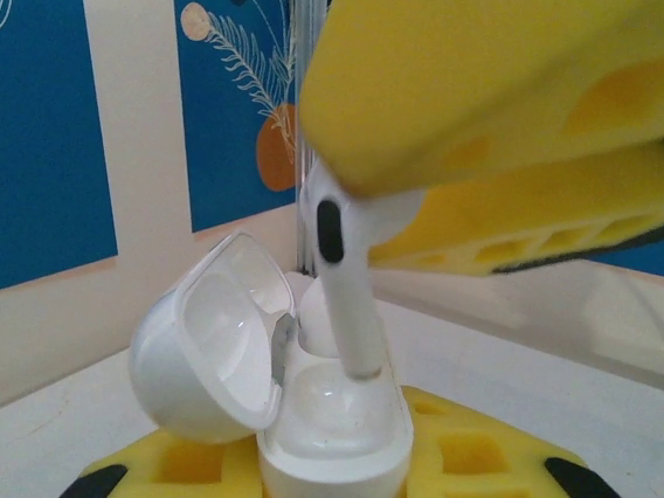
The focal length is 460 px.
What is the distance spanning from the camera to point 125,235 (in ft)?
2.052

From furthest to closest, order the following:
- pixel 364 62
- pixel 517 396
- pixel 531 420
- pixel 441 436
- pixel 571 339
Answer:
1. pixel 571 339
2. pixel 517 396
3. pixel 531 420
4. pixel 441 436
5. pixel 364 62

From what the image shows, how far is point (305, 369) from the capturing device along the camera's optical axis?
0.066 m

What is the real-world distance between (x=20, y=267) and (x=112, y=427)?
0.215 metres

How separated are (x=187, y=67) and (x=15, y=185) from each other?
27.7 centimetres

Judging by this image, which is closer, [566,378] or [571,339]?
[566,378]

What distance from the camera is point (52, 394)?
1.778 ft

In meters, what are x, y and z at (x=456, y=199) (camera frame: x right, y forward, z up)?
(0.021, 0.076, 0.008)

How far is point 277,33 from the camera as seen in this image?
30.30 inches

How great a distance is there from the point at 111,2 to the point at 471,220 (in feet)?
2.039

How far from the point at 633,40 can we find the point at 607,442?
577 millimetres

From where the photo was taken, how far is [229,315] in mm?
67

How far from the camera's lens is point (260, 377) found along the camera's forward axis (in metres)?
0.061

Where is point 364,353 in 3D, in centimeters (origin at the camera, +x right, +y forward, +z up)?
(0.4, 6.3, -1.4)

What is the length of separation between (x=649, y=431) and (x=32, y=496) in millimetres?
629

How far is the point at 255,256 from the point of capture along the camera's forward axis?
0.095 metres

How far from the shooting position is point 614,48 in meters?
0.035

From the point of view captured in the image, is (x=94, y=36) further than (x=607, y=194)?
Yes

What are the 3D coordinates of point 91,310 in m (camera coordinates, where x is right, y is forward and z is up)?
(-0.321, 0.609, -0.082)

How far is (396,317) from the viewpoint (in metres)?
0.741

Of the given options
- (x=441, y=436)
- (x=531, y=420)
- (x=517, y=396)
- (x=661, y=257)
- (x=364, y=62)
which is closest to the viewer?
(x=364, y=62)

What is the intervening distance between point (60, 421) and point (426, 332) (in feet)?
1.601

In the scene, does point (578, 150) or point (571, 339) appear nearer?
point (578, 150)
